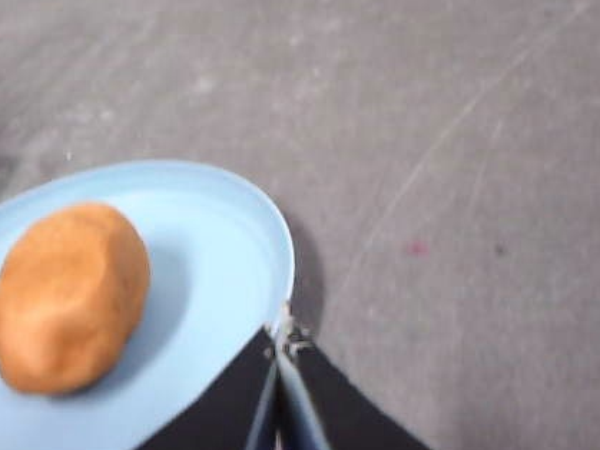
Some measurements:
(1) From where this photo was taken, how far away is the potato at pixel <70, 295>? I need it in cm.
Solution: 24.3
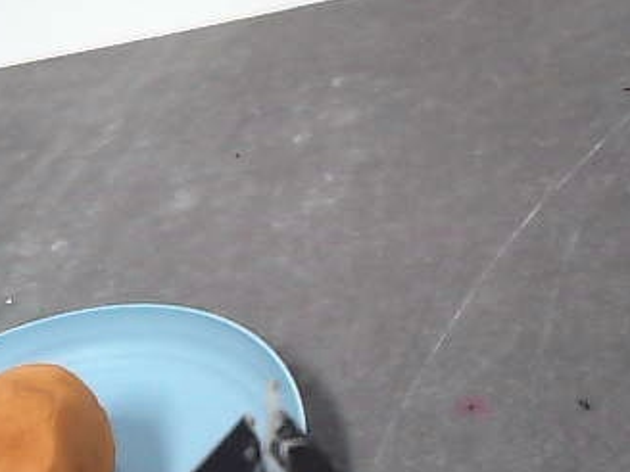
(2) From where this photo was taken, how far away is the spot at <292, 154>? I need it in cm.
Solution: 51.4
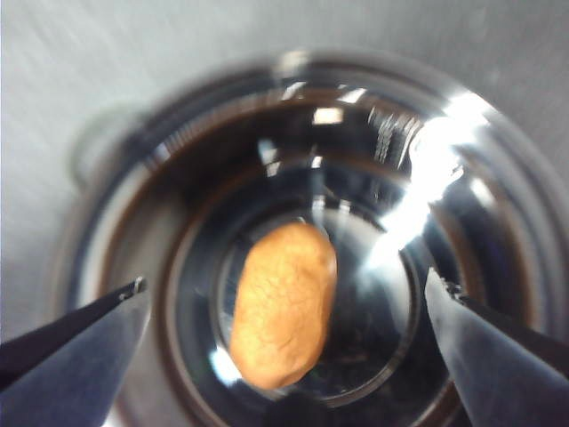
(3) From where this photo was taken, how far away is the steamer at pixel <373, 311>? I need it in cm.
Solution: 26.8
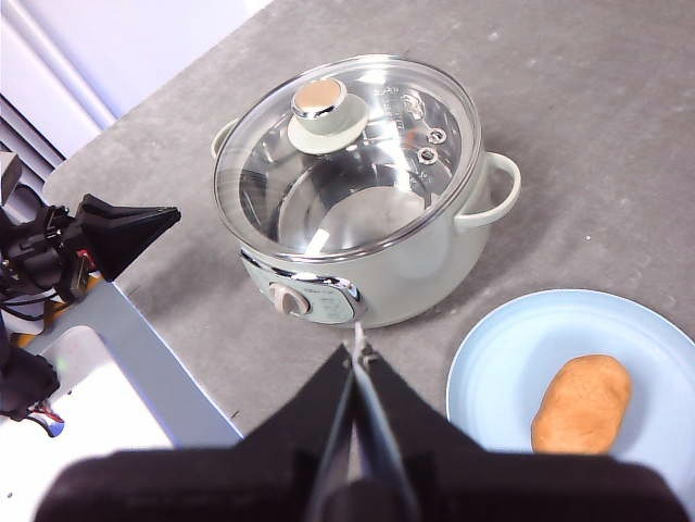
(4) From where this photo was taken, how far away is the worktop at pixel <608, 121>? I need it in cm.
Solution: 54.0
